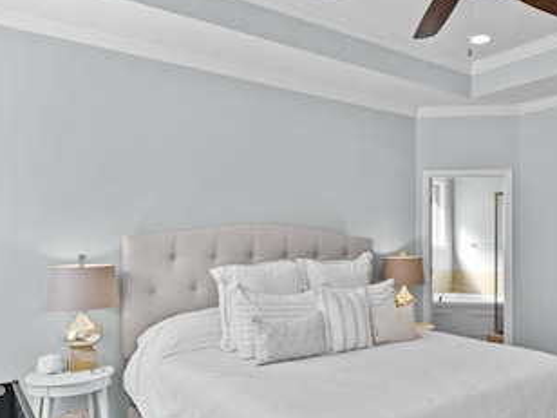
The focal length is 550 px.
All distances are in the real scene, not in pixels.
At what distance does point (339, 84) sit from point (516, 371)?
8.53 ft

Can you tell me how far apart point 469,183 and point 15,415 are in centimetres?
506

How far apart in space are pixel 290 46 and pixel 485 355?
2.21 m

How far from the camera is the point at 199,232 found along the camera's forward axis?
3.71 meters

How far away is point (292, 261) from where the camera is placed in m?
3.75

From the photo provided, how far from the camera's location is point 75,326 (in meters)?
3.23

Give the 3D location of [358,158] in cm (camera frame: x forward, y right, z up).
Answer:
(457, 69, 42)

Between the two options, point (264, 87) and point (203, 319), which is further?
point (264, 87)

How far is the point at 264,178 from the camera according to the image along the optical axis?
409cm

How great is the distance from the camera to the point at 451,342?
313 cm

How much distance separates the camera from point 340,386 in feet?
7.78

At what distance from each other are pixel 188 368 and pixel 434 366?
1.23 metres

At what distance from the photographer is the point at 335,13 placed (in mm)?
3623

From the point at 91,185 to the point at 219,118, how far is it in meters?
0.96

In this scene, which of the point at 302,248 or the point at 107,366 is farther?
the point at 302,248

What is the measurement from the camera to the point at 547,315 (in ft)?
14.4

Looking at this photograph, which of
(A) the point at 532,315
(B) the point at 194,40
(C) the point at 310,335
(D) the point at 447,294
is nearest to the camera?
(C) the point at 310,335

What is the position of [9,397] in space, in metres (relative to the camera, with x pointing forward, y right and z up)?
(2.05, -0.92, -0.67)

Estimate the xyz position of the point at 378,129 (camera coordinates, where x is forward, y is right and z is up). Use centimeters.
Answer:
(470, 89, 68)

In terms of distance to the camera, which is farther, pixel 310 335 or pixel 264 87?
pixel 264 87

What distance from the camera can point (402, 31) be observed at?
12.7 feet

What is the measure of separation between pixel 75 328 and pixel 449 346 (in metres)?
2.11

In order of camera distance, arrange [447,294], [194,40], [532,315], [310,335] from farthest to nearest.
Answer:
[447,294] > [532,315] > [194,40] > [310,335]
